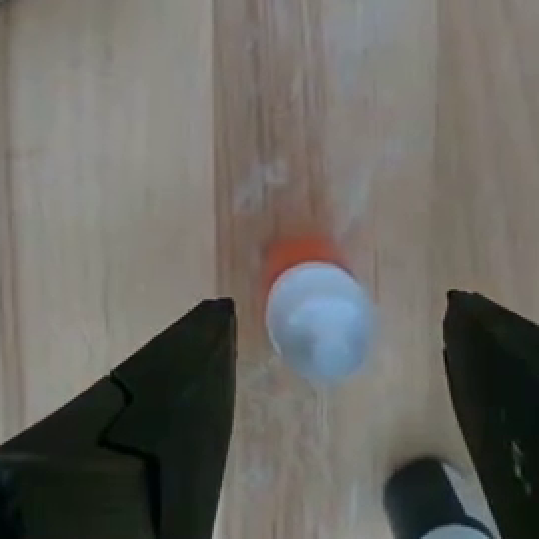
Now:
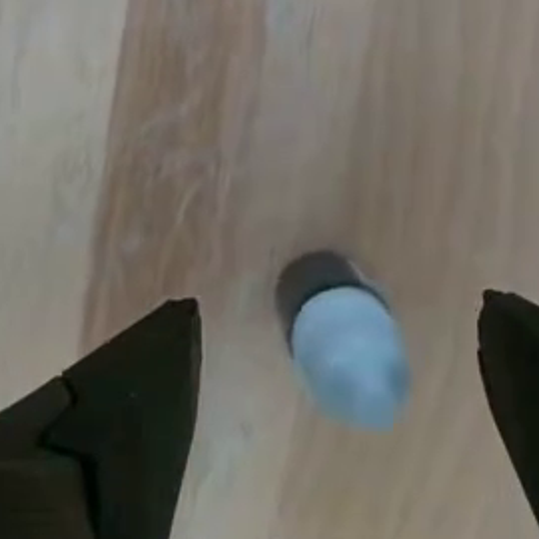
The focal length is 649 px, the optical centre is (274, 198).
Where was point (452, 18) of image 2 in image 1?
[501, 240]
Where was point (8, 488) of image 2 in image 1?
on the gripper
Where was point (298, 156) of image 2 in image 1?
[383, 383]
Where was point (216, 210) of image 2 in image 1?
[319, 441]
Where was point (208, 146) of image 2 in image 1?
[303, 389]
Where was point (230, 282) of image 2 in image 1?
[341, 499]
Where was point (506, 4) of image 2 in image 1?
out of view
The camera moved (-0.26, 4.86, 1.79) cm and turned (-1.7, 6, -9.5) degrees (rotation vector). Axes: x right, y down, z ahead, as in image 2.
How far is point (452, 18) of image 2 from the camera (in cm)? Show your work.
In image 1: (501, 240)
Lens distortion: small
Corrected for the turn = (501, 240) rotated by (1.7, -6, 9.5) degrees = (419, 250)
Disparity in y = 250 - 18 = 232 px
Pixels from centre = 250 - 198 = 52 px
Depth = (focal length * move down - pixels from centre * move ahead) / disparity = (649 * 4.86 - 52 * 1.79) / 232 = (3154.14 - 93.08) / 232 = 3061.06 / 232 = 13.2 cm
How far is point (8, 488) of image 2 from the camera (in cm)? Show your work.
In image 1: it moves with the camera, so can't triangulate
Depth ~ 4.5 cm
